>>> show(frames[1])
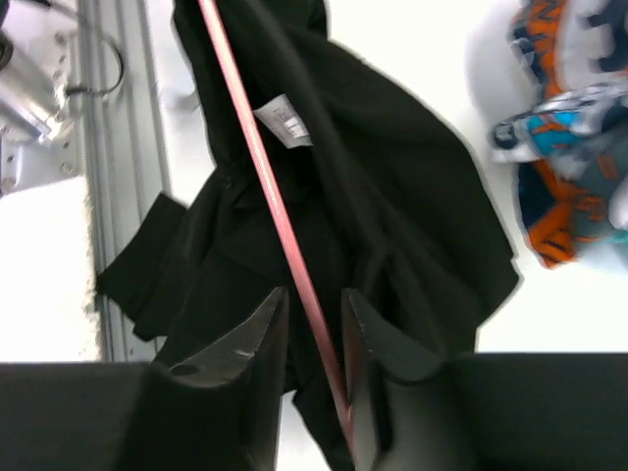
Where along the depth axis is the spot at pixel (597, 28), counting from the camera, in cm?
25.1
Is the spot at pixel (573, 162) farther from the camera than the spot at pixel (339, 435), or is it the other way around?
spot at pixel (339, 435)
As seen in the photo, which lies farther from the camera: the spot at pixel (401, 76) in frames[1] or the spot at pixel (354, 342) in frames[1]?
spot at pixel (401, 76) in frames[1]
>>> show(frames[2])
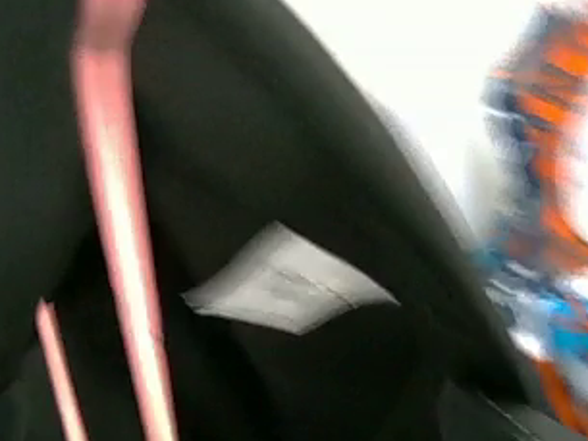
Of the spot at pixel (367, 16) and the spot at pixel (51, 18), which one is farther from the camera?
spot at pixel (367, 16)
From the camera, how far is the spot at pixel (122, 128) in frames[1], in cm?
43.9
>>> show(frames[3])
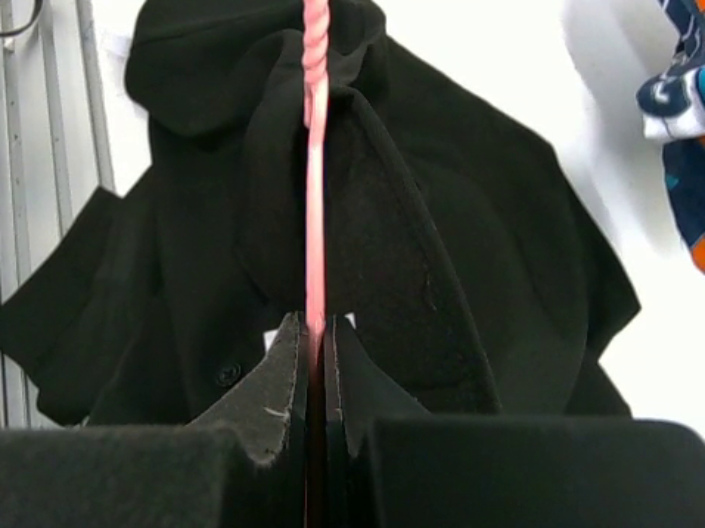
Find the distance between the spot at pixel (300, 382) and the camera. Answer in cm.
10.0
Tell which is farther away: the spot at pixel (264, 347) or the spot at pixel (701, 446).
spot at pixel (264, 347)
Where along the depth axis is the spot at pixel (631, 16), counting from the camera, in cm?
44.1
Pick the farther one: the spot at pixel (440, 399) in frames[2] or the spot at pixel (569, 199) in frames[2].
spot at pixel (569, 199) in frames[2]
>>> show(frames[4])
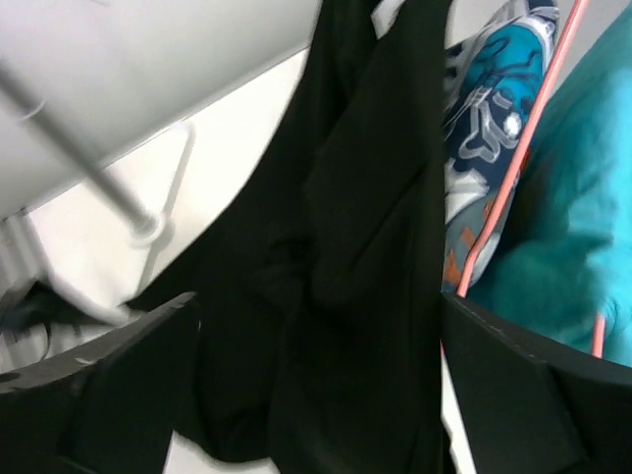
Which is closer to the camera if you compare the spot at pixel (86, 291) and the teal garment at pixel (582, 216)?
teal garment at pixel (582, 216)
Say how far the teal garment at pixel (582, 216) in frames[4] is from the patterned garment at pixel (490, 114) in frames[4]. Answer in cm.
7.9
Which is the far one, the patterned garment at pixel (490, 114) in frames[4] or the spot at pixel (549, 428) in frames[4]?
patterned garment at pixel (490, 114) in frames[4]
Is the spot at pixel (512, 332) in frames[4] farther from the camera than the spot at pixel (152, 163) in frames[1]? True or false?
False.
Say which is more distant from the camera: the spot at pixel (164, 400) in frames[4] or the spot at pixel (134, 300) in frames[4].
spot at pixel (134, 300) in frames[4]
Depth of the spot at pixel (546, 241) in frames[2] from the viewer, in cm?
33.9
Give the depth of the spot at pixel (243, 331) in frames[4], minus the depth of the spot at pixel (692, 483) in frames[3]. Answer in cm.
43.9
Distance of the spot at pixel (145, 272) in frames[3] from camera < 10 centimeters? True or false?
False.
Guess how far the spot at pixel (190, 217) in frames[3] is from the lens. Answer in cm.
31.8
